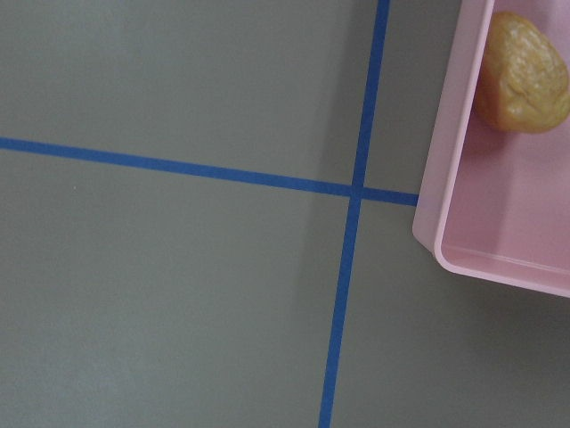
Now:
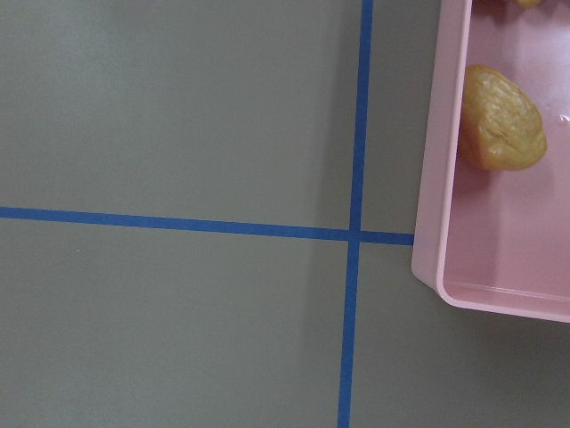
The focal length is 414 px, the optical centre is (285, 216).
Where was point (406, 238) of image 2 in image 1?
[410, 198]
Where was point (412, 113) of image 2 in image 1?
[430, 64]
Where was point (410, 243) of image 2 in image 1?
[413, 204]
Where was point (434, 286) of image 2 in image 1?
[431, 249]
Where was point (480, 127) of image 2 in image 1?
[501, 83]
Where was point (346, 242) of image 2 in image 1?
[347, 198]
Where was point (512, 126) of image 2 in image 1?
[536, 83]
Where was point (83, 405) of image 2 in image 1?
[77, 339]
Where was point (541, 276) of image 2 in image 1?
[547, 247]
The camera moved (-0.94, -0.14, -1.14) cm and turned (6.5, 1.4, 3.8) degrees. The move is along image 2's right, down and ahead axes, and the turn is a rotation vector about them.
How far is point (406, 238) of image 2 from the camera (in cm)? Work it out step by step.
In image 1: (410, 198)
Lens distortion: small
Corrected for the turn = (410, 198) rotated by (-6.5, -1.4, -3.8) degrees = (399, 237)
Shift in x = 399 − 406 = -7 px, too small to triangulate
Depth by eye ≈ 36.2 cm
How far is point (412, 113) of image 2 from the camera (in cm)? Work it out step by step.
In image 1: (430, 64)
Lens distortion: small
Corrected for the turn = (430, 64) rotated by (-6.5, -1.4, -3.8) degrees = (406, 108)
Shift in x = 406 − 412 = -6 px, too small to triangulate
Depth by eye ≈ 37.0 cm
